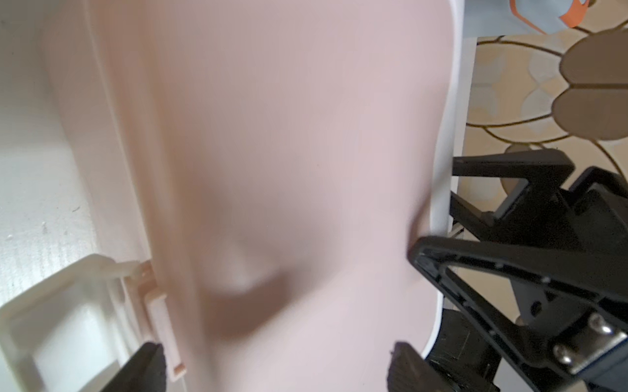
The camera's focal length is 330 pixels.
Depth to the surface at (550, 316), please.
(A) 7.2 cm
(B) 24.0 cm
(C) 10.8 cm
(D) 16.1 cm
(D)

